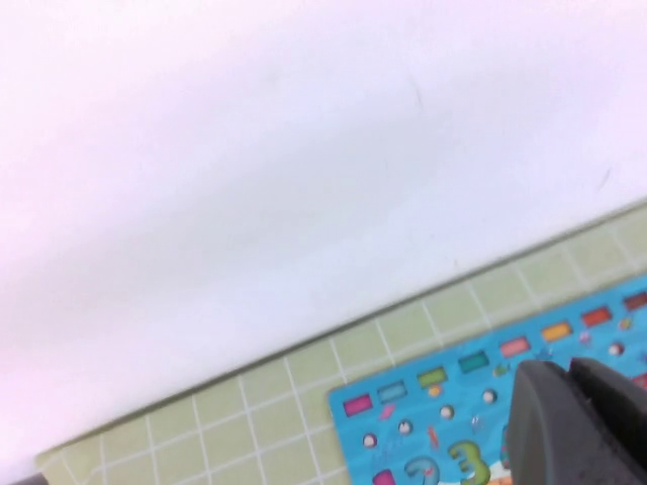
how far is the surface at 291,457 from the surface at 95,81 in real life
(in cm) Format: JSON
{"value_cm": 38.4}

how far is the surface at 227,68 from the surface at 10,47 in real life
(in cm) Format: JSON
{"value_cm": 10.0}

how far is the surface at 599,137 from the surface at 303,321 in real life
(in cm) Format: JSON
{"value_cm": 30.6}

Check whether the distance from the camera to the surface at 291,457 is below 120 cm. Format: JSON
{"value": true}

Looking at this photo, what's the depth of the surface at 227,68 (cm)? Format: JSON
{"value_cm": 32.1}

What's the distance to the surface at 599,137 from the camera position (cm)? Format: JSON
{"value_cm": 48.8}

